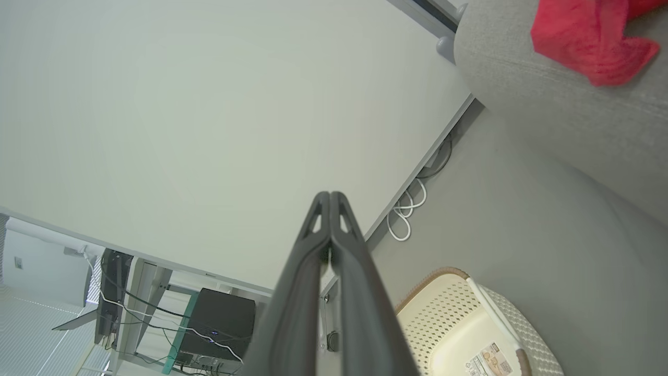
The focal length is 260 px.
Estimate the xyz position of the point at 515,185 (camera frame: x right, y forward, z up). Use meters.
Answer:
(0.405, 0.552, 0.000)

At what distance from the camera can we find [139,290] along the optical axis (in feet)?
3.196

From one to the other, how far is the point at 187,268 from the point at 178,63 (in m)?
0.649

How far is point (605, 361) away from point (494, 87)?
410 millimetres

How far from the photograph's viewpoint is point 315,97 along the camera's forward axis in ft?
2.086

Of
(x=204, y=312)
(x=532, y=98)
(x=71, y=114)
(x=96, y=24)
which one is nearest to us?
(x=532, y=98)

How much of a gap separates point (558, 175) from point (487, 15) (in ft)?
1.194

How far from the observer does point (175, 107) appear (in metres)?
0.609

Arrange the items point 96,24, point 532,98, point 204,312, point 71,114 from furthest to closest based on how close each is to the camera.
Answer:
point 204,312 > point 71,114 > point 96,24 > point 532,98

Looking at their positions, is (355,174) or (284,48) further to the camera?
(355,174)

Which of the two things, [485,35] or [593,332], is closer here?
[485,35]

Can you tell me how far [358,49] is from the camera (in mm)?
592

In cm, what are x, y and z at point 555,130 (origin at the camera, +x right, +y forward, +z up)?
(22.0, 24.3, 5.4)

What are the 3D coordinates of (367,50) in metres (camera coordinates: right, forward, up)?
(0.084, 0.595, 0.317)

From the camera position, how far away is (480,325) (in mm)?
495

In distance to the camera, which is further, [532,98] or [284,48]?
[284,48]

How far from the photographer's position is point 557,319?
0.397 metres

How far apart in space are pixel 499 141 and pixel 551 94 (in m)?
0.478

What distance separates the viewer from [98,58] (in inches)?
21.13

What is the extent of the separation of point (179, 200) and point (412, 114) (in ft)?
2.296

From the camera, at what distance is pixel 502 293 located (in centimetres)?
49.0

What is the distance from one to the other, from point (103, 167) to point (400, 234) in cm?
87.9

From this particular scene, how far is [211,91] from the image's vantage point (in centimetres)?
60.1
